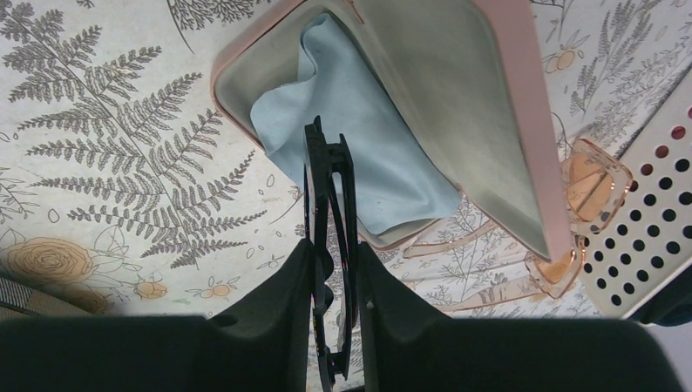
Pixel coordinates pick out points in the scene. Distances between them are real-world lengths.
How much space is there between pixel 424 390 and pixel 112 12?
0.162m

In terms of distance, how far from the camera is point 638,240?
26.9cm

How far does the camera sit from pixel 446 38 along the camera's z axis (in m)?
0.111

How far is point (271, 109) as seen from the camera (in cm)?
16.5

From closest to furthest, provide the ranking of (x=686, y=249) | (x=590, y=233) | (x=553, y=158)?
(x=553, y=158), (x=686, y=249), (x=590, y=233)

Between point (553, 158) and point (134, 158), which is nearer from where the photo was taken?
point (553, 158)

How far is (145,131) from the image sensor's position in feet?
0.557

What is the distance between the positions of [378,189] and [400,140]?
32 millimetres

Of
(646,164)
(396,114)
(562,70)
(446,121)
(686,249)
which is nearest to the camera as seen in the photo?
(446,121)

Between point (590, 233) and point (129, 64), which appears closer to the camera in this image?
point (129, 64)

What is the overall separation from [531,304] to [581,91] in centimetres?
27.9

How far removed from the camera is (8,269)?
19.7cm

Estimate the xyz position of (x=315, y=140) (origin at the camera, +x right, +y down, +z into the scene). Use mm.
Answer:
(-10, -19, 130)

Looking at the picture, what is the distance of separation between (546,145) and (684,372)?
0.545m

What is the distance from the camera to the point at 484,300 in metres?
0.386

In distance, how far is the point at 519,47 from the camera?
9.9 cm

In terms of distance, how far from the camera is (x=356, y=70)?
0.169 m

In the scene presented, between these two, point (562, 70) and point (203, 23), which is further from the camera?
point (562, 70)

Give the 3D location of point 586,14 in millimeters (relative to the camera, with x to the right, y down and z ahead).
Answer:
(124, -94, 195)

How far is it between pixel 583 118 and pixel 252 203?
220 mm

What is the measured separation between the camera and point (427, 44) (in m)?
0.123

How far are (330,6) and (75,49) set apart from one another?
0.326ft

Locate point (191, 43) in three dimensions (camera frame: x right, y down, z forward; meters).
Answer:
(-0.063, -0.062, 0.151)
